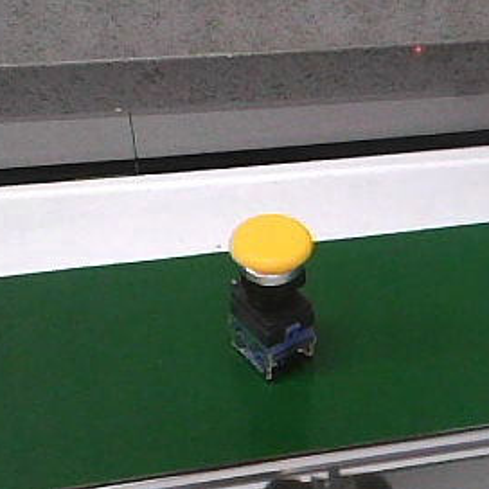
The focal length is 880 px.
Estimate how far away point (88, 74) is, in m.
0.59
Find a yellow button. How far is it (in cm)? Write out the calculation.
Pixel: (274, 245)
Opposite edges: (231, 244), (313, 244)
Apparent size = 313 - 231 = 82 px
Physical size ~ 3.6 cm
Distance = focal length * physical size / apparent size = 880 * 3.6 / 82 = 38.6 cm
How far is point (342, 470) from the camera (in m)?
0.41
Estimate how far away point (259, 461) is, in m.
0.40
